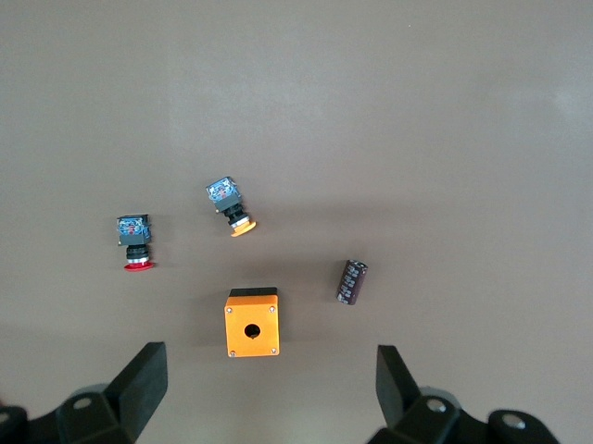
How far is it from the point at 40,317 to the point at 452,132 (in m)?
0.67

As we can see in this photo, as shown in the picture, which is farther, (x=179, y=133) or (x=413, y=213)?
(x=413, y=213)

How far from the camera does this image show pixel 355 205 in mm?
528

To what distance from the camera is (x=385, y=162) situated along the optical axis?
516mm

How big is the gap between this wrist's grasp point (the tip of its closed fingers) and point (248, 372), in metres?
0.46

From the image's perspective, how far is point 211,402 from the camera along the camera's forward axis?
58.8cm

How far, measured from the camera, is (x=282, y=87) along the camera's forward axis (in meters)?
0.49

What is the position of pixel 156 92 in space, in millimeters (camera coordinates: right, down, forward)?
(-192, -177, 479)

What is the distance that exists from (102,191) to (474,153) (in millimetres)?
538

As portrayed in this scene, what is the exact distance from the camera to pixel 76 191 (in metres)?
0.50

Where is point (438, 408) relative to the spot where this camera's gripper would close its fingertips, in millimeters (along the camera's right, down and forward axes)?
(51, -6, -62)

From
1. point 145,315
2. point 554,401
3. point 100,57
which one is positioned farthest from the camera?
point 554,401

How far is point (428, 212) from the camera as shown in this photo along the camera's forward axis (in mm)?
536

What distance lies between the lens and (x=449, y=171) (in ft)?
1.72

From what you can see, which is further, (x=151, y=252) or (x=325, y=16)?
(x=151, y=252)

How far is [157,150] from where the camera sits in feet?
1.63

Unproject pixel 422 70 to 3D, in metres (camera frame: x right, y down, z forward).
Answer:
(0.171, -0.211, 0.491)

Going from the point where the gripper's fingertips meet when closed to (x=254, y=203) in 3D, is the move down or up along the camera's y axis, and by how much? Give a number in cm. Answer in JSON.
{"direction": "up", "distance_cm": 8.8}

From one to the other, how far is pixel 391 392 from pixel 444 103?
0.47 metres

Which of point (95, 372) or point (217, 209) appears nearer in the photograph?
point (217, 209)

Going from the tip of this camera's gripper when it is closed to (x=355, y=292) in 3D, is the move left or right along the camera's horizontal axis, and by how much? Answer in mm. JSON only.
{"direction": "right", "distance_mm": 94}

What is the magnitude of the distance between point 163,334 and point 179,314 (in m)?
0.04

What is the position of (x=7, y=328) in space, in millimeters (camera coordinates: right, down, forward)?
(-443, 161, 541)

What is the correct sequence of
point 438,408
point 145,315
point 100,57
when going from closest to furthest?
point 438,408, point 100,57, point 145,315

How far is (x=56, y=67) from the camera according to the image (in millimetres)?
467

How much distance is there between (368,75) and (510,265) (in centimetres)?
36.8

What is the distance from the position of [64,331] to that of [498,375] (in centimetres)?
70.8
